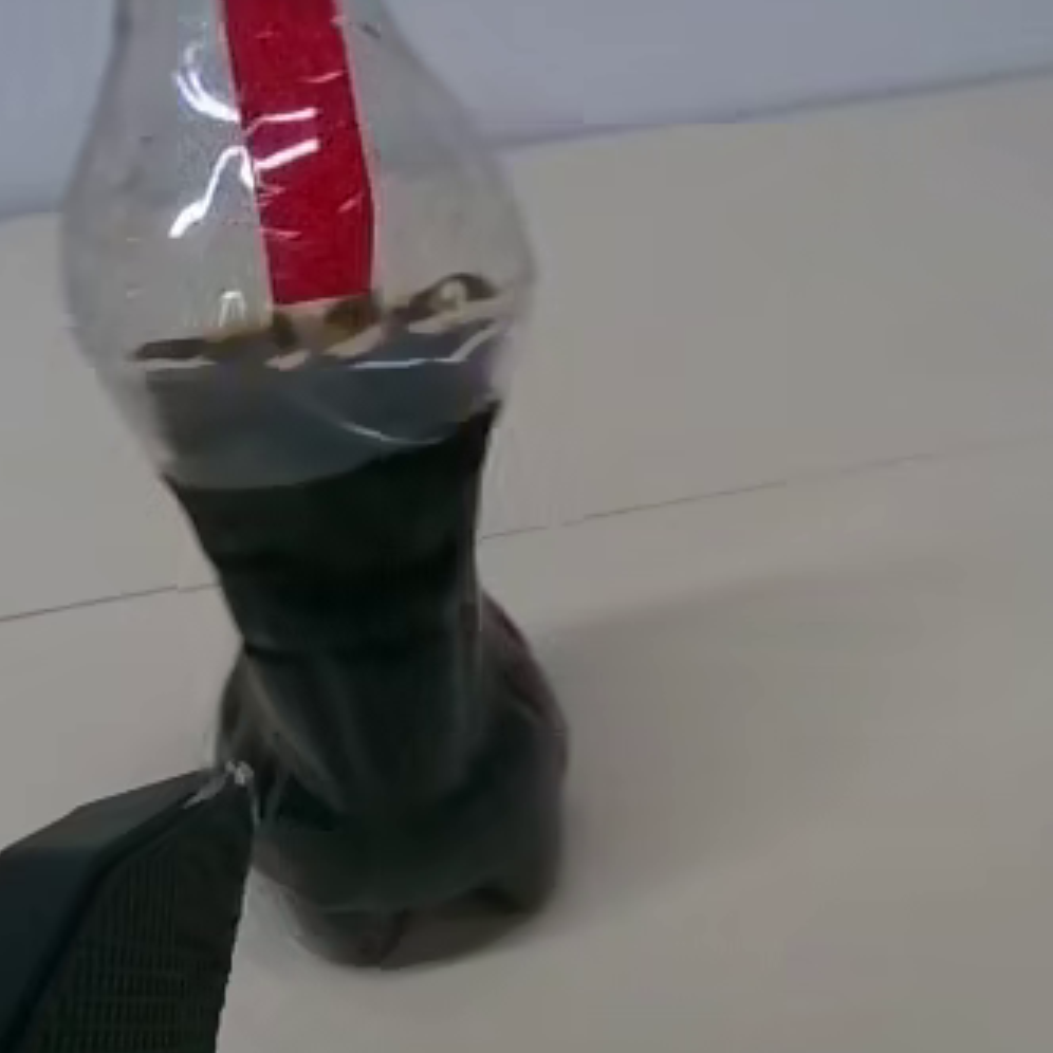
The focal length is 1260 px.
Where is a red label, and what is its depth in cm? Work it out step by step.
Position in the image: (283, 23)
Edges: (243, 122), (356, 103)
Span in the image = sqrt((356 - 243)^2 + (122 - 103)^2) = 115 px
Real span: about 1.3 cm
Depth = focal length * real span / span in the image = 1260 * 1.3 / 115 = 14.2 cm
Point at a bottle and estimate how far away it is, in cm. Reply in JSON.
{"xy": [299, 268], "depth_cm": 14.3}
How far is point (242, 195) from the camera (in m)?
0.144
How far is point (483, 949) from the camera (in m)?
0.199
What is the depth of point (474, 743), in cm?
17.9
